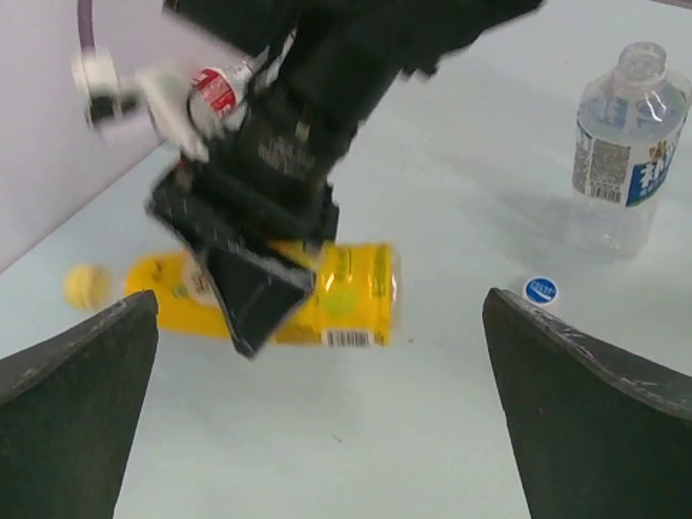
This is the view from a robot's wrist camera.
Pixel (200,167) vs the blue cap, which is nearer the lens? Tell me briefly.
Pixel (200,167) is closer to the camera.
Estimate the camera's range to the bottle at (351,298). Tell me briefly.
The camera is 0.347 m from the bottle at (351,298).
Between pixel (281,362) and pixel (425,479), which is nearer the lens? Tell me briefly.
I'd say pixel (425,479).
Estimate the distance from the camera to pixel (355,294). Tell me briefly.
Estimated at 0.346 m.
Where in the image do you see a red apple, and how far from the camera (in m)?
I can't tell, because I don't see any red apple.
